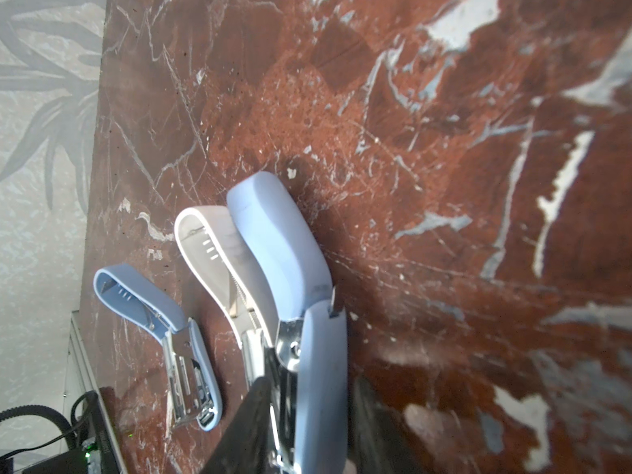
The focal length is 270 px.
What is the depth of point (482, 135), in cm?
7.5
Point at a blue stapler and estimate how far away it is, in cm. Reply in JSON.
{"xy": [130, 295], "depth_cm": 17.8}
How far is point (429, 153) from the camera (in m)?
0.084
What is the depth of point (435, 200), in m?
0.083
